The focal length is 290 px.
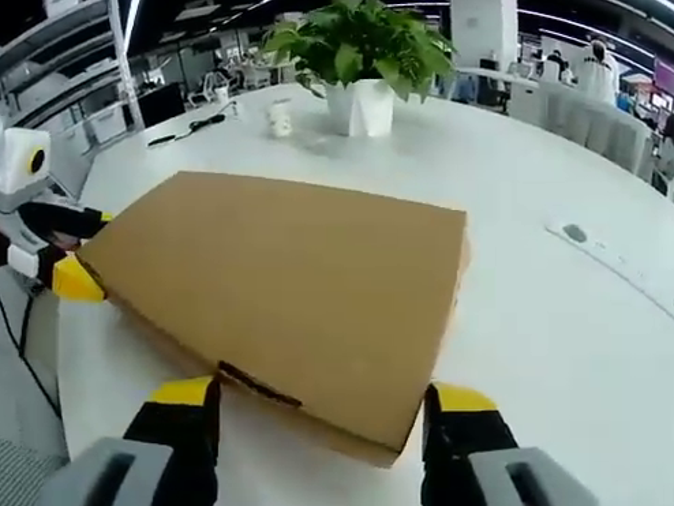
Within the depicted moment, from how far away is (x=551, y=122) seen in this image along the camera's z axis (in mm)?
746

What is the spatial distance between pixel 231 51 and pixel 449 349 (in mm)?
6864

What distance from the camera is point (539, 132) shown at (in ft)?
2.121

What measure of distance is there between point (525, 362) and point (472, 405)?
5.91 inches

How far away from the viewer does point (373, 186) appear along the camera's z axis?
0.401 meters

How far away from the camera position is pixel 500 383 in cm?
17.3

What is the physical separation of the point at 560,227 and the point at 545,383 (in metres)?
0.244

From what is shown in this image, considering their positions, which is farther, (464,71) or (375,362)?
(464,71)

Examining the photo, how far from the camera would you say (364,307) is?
12.4cm

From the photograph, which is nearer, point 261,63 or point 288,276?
point 288,276

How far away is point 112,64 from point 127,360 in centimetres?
202.6

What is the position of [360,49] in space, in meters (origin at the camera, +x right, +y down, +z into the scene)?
(0.049, -0.366, 0.424)

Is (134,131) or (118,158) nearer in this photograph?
(118,158)

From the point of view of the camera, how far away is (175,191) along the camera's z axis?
234 millimetres

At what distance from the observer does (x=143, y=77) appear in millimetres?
4208

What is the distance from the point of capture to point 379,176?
1.392ft

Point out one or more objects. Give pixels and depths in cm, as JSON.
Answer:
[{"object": "potted plant", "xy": [360, 49], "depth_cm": 42.4}]

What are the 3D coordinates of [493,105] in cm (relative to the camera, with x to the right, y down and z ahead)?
(239.1, -219.9, 346.2)
